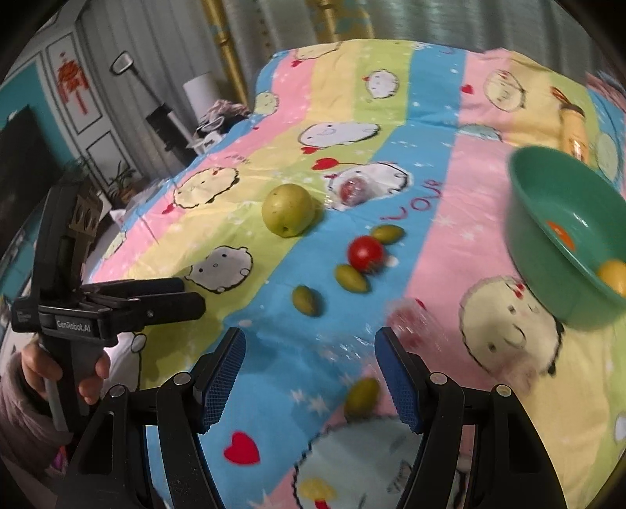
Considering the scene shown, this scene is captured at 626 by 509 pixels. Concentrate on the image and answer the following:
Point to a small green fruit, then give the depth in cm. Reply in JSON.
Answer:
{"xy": [362, 393], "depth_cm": 13.0}

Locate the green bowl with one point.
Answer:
(548, 218)

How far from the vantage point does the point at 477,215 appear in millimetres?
215

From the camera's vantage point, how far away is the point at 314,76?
1.539 ft

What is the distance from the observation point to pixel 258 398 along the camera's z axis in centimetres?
15.0

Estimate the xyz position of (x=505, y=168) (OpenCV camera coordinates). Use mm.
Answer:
(286, -146, 246)

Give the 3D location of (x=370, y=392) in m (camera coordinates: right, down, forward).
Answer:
(0.036, 0.076, 0.130)

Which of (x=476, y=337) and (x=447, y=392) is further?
(x=476, y=337)

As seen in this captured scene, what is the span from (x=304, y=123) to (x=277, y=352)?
53.1 centimetres

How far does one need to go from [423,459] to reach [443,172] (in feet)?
1.08

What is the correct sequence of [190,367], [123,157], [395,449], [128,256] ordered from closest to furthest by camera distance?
[395,449], [190,367], [128,256], [123,157]

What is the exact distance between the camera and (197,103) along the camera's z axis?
0.90 m

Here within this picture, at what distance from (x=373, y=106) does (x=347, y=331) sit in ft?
1.69

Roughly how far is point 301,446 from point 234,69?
4.460ft

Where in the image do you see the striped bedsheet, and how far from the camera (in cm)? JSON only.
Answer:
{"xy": [414, 210], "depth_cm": 24.1}

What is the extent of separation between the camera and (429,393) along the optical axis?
0.07 m

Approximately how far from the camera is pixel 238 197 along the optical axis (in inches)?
13.54

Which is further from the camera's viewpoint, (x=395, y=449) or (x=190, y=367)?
(x=190, y=367)

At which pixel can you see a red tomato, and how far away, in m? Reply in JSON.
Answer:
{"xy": [366, 253], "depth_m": 0.193}

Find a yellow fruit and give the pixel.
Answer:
[612, 273]

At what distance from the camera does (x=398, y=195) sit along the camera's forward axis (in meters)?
0.26

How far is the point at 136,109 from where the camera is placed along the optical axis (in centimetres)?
120.4
